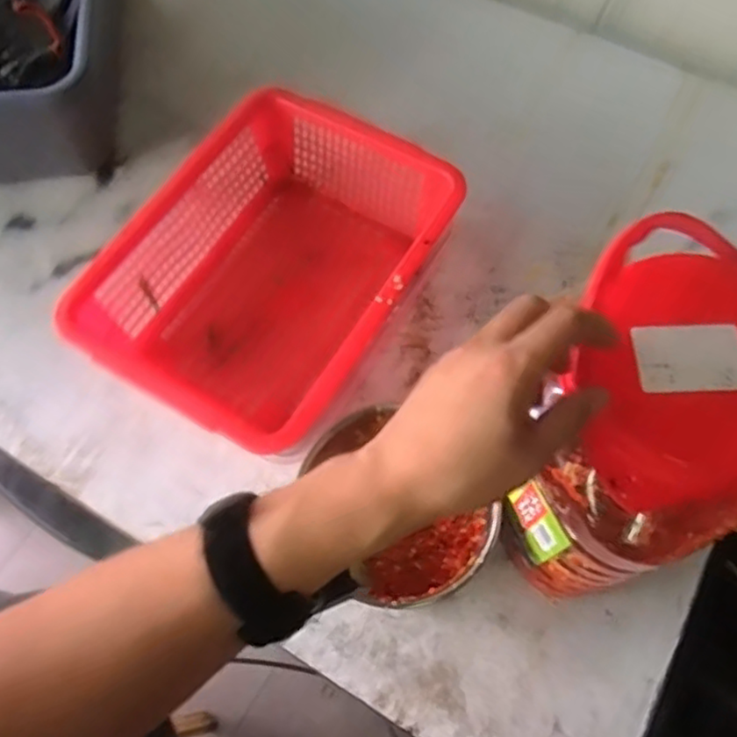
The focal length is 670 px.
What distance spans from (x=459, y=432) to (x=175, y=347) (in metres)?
0.46

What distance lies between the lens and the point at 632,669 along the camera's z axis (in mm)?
554

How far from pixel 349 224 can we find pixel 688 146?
432 millimetres

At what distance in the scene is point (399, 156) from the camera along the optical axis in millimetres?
710

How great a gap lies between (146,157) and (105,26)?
22.5cm

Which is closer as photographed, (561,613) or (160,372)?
(561,613)

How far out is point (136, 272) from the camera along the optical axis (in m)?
0.66

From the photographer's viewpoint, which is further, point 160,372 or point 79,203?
point 79,203

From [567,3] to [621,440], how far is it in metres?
0.81

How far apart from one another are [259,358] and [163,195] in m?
0.18

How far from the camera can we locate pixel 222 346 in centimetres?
67.9

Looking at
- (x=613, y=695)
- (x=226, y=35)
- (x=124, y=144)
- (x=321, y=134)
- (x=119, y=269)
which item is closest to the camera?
(x=613, y=695)

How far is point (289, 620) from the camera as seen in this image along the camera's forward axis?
1.042 feet

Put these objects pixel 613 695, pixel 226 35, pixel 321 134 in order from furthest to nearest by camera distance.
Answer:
pixel 226 35 > pixel 321 134 > pixel 613 695

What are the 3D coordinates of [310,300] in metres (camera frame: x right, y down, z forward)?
(-0.060, -0.070, 0.687)

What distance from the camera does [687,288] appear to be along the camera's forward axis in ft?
1.30

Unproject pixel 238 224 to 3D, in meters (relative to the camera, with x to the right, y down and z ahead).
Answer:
(-0.146, -0.162, 0.750)

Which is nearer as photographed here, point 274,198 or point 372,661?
point 372,661

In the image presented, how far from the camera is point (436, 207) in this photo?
641 millimetres

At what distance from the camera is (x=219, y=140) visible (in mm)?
690

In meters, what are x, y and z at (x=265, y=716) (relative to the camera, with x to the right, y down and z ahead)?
(-0.195, 0.657, 1.266)

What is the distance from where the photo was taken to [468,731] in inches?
21.25

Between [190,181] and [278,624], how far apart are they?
495mm
